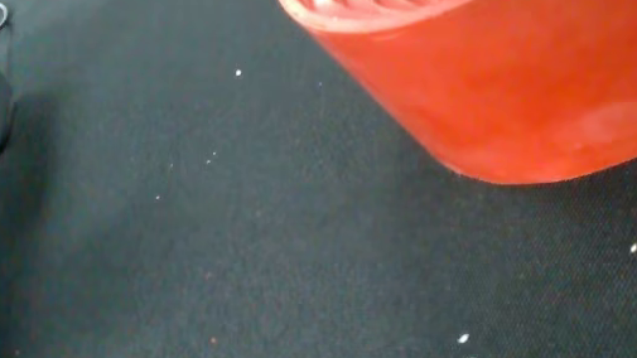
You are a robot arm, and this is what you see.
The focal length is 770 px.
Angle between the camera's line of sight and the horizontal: 37°
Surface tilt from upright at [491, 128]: 1°
